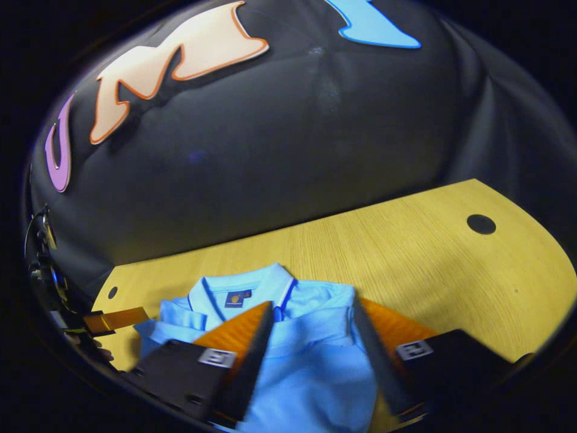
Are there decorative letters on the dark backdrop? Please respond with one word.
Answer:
Yes
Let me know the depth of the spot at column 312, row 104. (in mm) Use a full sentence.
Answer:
The distance between the lens and the spot at column 312, row 104 is 231 millimetres.
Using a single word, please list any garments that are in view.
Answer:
Shirt
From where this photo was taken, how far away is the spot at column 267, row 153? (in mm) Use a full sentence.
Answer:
The scene depth at the spot at column 267, row 153 is 268 millimetres.
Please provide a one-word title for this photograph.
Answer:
Folding
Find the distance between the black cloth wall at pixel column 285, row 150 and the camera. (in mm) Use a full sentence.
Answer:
Looking through the camera, the black cloth wall at pixel column 285, row 150 is about 268 millimetres away.
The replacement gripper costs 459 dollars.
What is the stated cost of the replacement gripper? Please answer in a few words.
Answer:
459 dollars
